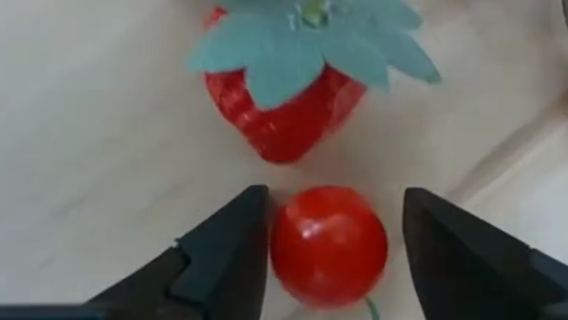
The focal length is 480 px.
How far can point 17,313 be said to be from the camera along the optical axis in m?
0.037

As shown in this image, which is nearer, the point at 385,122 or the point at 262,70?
the point at 262,70

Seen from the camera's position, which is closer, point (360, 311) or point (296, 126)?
point (296, 126)

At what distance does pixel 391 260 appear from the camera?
121 mm

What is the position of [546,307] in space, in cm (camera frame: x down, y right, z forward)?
(1.8, 3.2, 5.9)

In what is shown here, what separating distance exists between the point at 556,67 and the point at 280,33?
0.260 ft

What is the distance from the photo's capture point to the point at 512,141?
11.9cm

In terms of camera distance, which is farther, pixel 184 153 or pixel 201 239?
pixel 184 153

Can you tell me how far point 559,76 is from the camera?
11.7 cm

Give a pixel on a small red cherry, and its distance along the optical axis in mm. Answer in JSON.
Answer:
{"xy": [326, 243], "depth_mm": 93}

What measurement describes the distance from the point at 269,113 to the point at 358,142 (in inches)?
1.43

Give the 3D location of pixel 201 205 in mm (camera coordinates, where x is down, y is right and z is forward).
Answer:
(10, -18, 109)

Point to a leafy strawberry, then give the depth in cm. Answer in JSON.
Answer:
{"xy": [289, 74], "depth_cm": 7.4}

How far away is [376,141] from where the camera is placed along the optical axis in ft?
0.370

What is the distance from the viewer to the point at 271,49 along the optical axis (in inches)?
2.99

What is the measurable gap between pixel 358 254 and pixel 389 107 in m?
0.037

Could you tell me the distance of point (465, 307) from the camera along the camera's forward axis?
7.7 cm

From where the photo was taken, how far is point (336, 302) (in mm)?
97
